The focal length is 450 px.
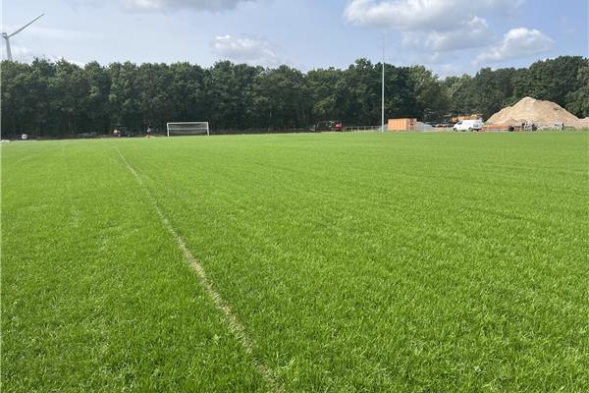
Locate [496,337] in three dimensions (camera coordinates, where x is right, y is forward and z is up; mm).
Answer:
(1684, 3748, -1176)

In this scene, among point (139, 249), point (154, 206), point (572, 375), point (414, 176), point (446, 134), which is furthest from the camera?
point (446, 134)

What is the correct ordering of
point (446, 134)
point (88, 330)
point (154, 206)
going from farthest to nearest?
point (446, 134), point (154, 206), point (88, 330)

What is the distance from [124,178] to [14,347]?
11.8 m

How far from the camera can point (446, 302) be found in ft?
14.6

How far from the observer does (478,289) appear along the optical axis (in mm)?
4746

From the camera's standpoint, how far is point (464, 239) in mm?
6668

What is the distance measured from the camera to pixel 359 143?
1374 inches

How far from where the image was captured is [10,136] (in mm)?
78750

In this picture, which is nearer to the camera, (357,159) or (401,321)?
(401,321)

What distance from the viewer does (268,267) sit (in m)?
5.55

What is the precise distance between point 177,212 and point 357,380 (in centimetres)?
646

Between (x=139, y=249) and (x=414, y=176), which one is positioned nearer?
(x=139, y=249)

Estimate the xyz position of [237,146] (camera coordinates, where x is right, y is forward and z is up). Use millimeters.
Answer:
(-4188, 32750, 3615)

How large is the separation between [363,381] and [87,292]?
3.20 m

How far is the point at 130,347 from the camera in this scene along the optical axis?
370 cm

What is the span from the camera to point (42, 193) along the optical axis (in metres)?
11.8

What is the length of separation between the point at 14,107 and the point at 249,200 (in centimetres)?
8297

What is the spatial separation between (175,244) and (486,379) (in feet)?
15.6

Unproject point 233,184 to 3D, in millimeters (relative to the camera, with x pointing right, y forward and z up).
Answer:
(-1748, 12797, 350)

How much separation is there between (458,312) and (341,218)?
4068 mm

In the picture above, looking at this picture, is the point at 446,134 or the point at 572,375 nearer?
the point at 572,375

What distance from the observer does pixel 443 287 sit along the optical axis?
481cm
